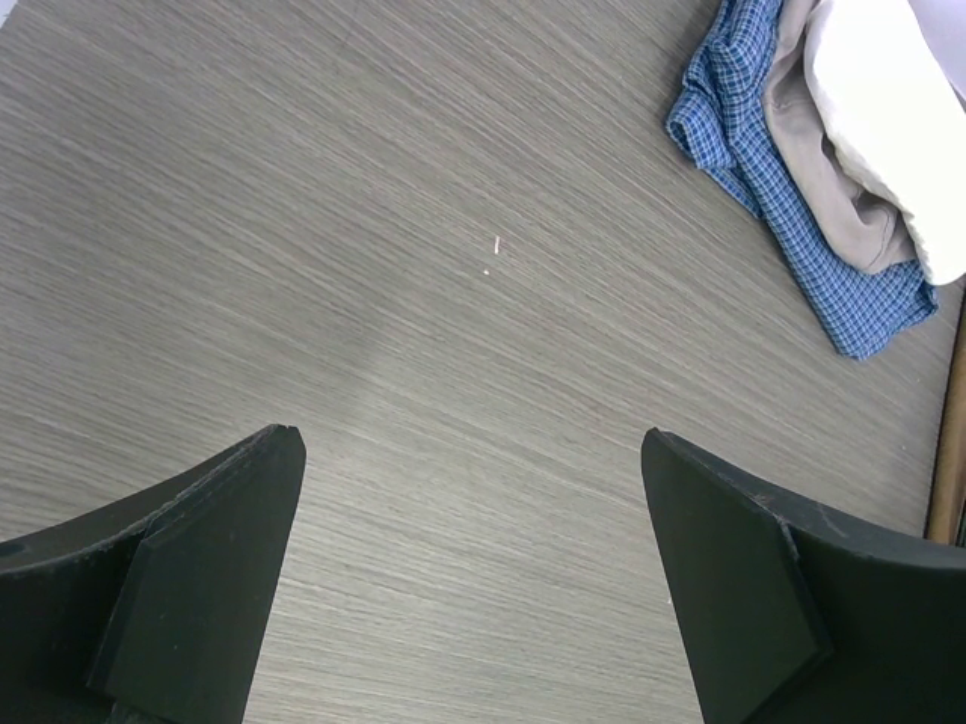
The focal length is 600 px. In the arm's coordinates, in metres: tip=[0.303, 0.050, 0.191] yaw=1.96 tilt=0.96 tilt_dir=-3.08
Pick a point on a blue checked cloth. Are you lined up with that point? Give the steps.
Blue checked cloth: at (716, 121)
Where the gripper would land if it went straight down: (329, 402)
Gap right in the picture ≈ 0.243 m
Gap up in the picture ≈ 0.181 m
Picture right, in the arm's axes = (cos(yaw), sin(yaw)) = (cos(1.96), sin(1.96)) = (-0.379, 0.925)
Picture up, in the arm's axes = (-sin(yaw), cos(yaw)) = (-0.925, -0.379)
Move = gap right × picture right + gap up × picture up = 0.243 × (-0.379, 0.925) + 0.181 × (-0.925, -0.379) = (-0.260, 0.156) m
Target = tip + move = (0.303, 0.050) + (-0.260, 0.156) = (0.043, 0.206) m
Length of the move = √((-0.260)² + 0.156²) = 0.303 m
Lined up (within 0.02 m)? 0.303 ≥ 0.02, so no
